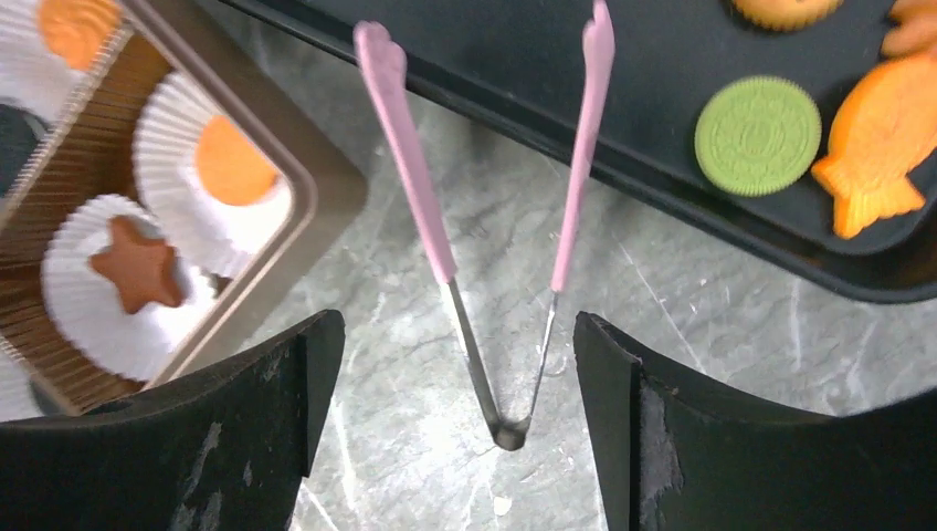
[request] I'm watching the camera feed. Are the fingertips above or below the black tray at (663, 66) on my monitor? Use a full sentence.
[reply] The fingertips appear below the black tray at (663, 66) in the frame.
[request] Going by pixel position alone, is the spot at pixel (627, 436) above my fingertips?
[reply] No.
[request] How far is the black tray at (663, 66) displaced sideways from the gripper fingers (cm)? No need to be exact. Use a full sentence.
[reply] Centering the tool tip on the black tray calls for a sideways translation of 8 cm to the right.
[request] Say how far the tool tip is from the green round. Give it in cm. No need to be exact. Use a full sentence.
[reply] The Euclidean distance from the gripper fingertips to the green round is 14 cm.
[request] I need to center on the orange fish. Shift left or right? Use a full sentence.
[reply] From the hand's current position, the orange fish is to the right.
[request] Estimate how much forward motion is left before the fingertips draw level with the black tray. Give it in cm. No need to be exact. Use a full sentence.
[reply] The approach depth from the fingertips to the black tray is about 10 cm.
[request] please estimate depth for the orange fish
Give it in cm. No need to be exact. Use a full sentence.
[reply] The z-distance from the camera to the orange fish is 17 cm.
